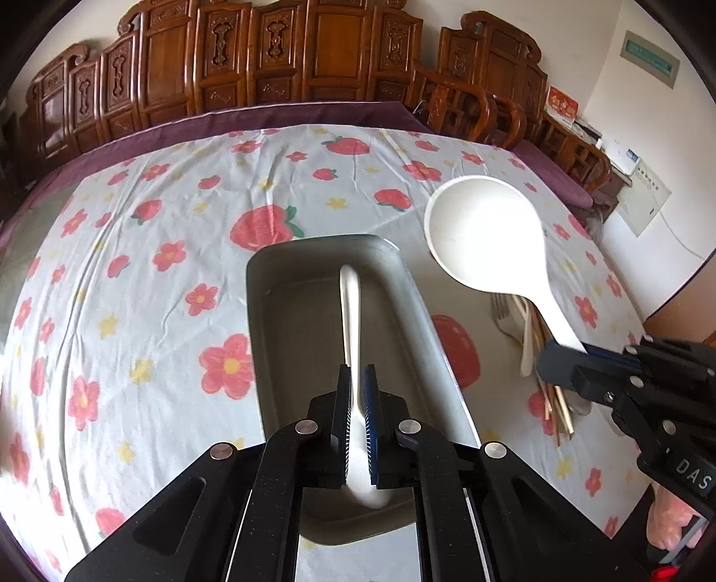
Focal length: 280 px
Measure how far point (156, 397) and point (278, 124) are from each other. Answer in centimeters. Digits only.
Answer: 82.1
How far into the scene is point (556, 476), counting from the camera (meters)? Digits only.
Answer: 0.176
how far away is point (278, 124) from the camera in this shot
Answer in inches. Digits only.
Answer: 27.3
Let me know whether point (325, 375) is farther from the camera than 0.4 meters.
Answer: No.
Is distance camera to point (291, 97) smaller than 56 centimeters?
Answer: No.
